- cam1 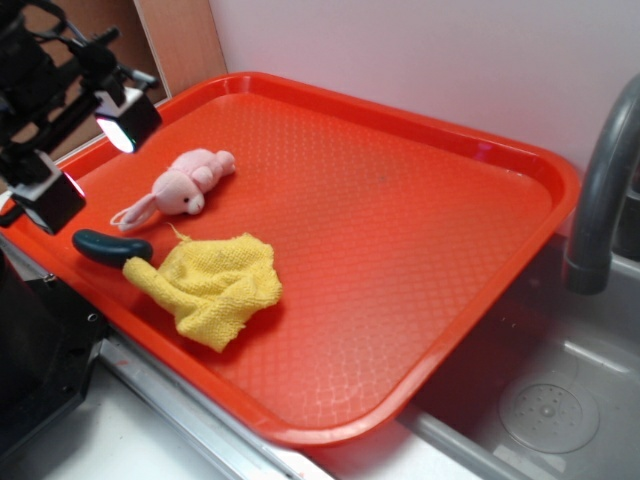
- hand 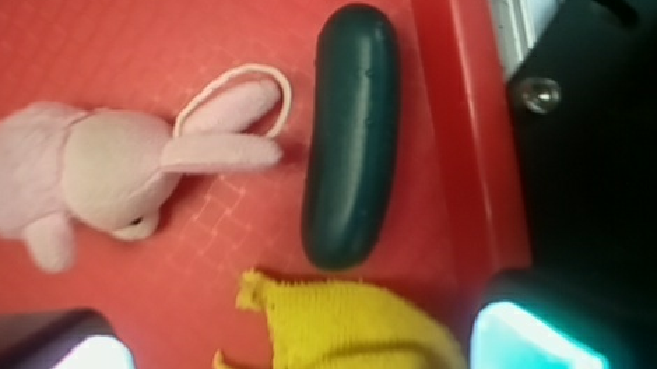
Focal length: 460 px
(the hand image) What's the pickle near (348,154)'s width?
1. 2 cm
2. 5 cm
1. 2 cm
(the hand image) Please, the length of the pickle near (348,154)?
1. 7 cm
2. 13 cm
1. 7 cm
